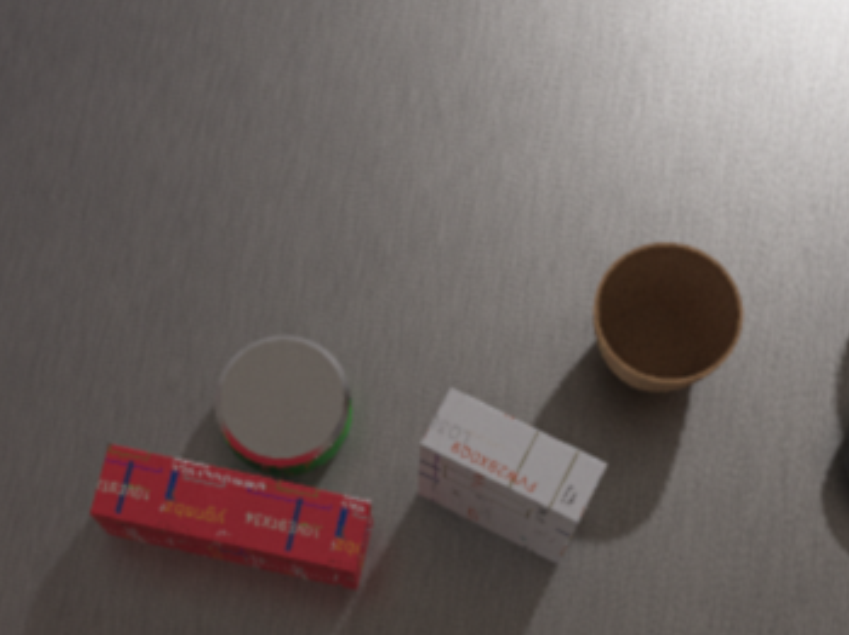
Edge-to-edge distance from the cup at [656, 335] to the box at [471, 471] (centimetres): 7.3 centimetres
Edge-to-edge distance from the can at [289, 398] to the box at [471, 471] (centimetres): 5.7 centimetres
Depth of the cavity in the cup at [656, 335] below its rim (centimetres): 6.6 centimetres
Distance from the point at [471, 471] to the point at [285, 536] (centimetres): 12.6 centimetres
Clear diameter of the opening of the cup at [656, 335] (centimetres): 8.5 centimetres
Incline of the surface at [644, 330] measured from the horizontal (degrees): 0°
